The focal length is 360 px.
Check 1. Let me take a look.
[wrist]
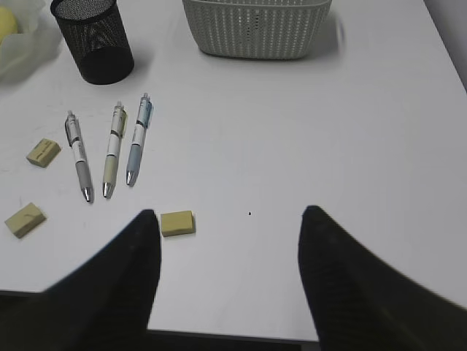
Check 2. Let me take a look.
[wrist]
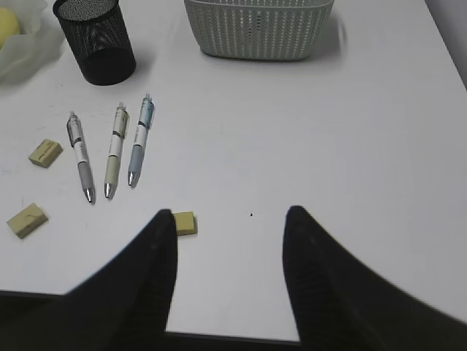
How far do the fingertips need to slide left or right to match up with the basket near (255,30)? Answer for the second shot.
right by 4.0 centimetres
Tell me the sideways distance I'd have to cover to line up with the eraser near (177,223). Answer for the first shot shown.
left by 5.2 centimetres
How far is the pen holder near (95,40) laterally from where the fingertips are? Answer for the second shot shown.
left by 16.4 centimetres
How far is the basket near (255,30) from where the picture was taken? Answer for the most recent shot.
around 47.9 centimetres
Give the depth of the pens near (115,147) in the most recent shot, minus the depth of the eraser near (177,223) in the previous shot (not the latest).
7.1 centimetres
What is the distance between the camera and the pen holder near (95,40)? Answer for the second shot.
around 45.5 centimetres
